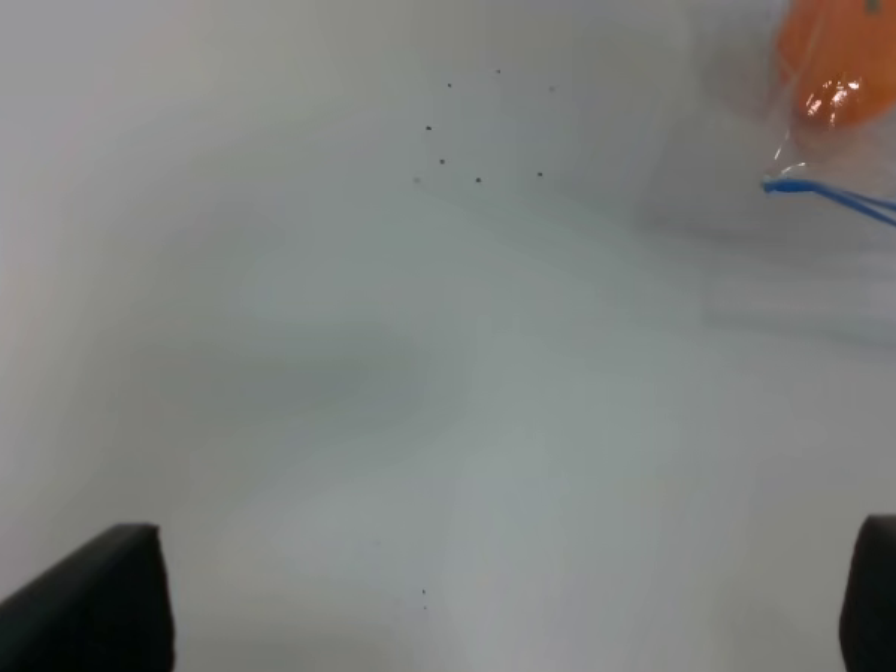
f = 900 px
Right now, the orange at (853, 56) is four hundred fifty millimetres from the gripper tips.
